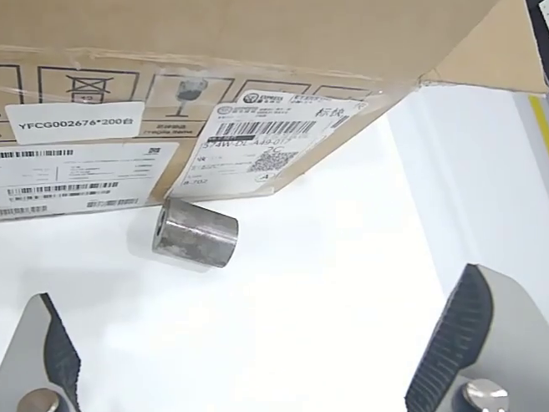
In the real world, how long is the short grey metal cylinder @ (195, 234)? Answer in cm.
5.4 cm
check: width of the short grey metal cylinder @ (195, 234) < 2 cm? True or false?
false
